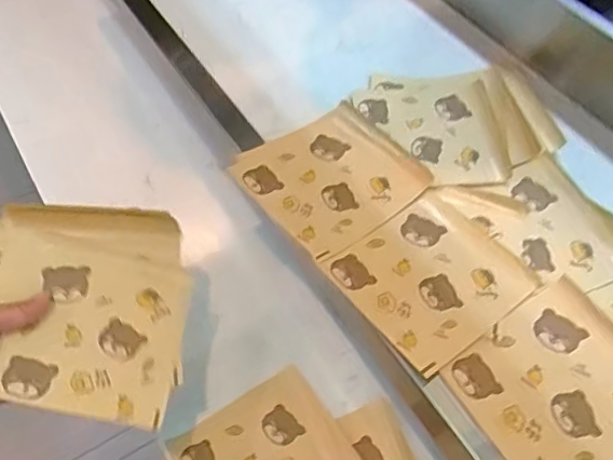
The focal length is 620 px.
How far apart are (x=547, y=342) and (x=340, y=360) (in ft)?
0.673

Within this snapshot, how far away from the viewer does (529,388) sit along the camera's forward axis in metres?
0.476

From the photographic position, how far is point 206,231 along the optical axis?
76.0cm

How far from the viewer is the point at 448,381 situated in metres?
0.474

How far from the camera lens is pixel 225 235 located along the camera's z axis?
74.8cm

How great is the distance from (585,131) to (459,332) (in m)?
0.269

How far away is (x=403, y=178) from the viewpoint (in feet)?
1.980

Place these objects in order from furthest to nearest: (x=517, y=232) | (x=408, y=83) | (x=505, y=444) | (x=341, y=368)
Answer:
(x=408, y=83), (x=341, y=368), (x=517, y=232), (x=505, y=444)

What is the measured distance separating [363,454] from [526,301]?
203 millimetres

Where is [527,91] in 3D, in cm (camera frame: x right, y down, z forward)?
(23.3, -14.7, 65.7)

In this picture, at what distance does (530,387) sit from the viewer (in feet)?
1.563

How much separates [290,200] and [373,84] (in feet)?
0.624

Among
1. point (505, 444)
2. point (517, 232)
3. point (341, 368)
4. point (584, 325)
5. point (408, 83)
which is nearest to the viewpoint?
point (505, 444)

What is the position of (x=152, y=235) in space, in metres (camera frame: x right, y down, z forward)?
(-0.139, 0.005, 0.560)

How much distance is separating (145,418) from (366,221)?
10.04 inches

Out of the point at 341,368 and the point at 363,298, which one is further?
the point at 341,368

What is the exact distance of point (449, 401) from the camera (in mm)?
465

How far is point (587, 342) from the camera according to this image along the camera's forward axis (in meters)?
0.497

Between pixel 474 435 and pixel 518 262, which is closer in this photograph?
pixel 474 435

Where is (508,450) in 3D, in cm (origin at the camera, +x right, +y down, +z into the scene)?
(14.5, 15.8, 44.4)

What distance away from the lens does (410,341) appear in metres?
0.491

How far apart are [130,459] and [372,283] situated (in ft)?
3.401

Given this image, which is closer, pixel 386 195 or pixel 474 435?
pixel 474 435
